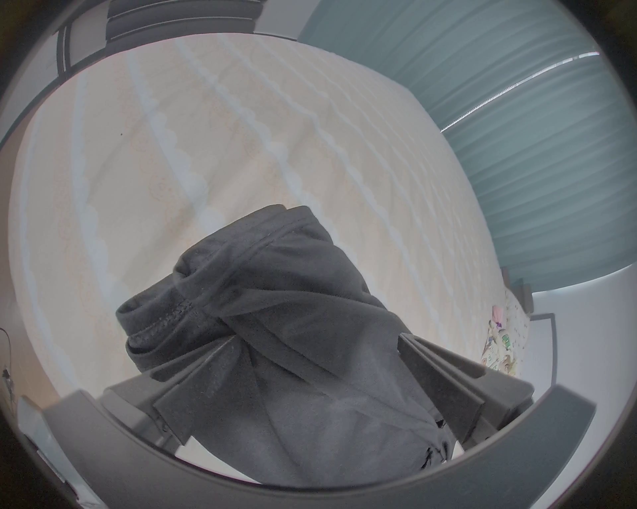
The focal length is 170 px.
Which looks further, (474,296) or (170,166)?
(474,296)

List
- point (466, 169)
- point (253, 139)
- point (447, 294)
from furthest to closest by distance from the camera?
1. point (466, 169)
2. point (447, 294)
3. point (253, 139)

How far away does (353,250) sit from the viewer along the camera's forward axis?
0.524 ft

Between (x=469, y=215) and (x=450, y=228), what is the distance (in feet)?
1.050

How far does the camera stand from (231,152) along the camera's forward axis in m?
0.118

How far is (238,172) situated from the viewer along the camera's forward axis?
0.387 ft

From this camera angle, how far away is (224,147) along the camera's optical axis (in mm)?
115

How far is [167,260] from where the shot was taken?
0.083m

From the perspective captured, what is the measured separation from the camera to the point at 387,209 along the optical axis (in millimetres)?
205

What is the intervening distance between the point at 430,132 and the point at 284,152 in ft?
2.408

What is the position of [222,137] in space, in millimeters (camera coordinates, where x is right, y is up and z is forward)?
(-80, 99, 116)

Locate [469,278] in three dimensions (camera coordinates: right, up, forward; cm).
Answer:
(37.8, -5.9, 34.2)

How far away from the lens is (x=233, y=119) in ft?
0.407

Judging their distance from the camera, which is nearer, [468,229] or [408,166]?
[408,166]

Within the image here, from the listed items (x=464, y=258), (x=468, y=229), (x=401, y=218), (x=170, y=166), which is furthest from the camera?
(x=468, y=229)

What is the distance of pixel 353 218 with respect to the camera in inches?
6.69

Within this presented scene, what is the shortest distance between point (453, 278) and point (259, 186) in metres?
0.359

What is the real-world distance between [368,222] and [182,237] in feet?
0.549

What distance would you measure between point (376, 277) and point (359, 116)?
0.270 m

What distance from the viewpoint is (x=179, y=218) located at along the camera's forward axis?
0.091 meters

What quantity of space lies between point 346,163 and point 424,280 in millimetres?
189

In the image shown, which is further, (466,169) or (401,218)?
(466,169)

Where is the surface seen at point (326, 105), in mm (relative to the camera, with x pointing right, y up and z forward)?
(12, 218, 203)
